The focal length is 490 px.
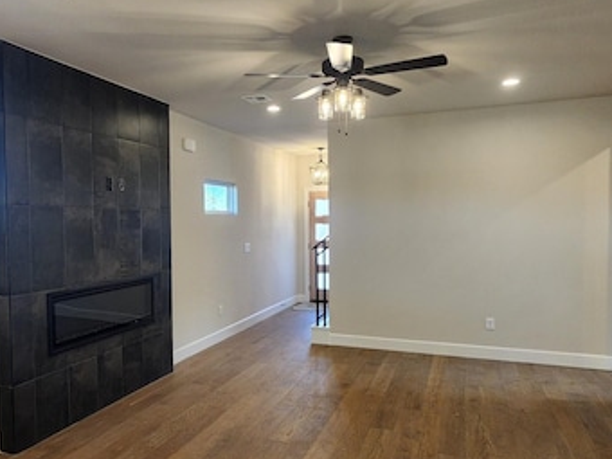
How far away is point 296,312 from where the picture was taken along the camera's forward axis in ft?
24.9

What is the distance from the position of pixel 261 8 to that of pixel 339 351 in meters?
3.78

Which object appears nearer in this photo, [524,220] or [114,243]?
[114,243]

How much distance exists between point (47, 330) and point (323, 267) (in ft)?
18.4

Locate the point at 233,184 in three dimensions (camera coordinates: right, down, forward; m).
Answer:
(-0.93, -0.56, 6.15)

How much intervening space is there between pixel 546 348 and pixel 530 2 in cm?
354

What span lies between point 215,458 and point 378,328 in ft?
9.58

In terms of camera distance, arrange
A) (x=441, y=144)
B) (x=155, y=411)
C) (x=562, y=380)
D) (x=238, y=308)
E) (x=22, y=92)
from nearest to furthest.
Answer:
(x=22, y=92), (x=155, y=411), (x=562, y=380), (x=441, y=144), (x=238, y=308)

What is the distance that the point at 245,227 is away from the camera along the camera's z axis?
646 centimetres

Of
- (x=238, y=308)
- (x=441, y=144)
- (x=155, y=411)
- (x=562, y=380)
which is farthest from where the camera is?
(x=238, y=308)

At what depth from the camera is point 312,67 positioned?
11.9 feet

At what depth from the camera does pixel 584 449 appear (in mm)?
3132

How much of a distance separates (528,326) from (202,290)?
11.2 feet

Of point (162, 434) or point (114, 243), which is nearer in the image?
point (162, 434)

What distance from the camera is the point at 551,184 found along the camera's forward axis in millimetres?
4928

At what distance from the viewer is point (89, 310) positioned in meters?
3.58

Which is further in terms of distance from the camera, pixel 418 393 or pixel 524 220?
pixel 524 220

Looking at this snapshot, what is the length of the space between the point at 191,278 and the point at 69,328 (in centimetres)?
188

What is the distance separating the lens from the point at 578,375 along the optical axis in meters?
4.62

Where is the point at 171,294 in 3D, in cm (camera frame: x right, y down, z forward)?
(-132, 64, 472)

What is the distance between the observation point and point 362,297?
18.2 ft

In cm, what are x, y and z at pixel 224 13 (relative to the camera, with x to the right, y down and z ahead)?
(-44, -116, 264)

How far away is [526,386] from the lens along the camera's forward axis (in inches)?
170
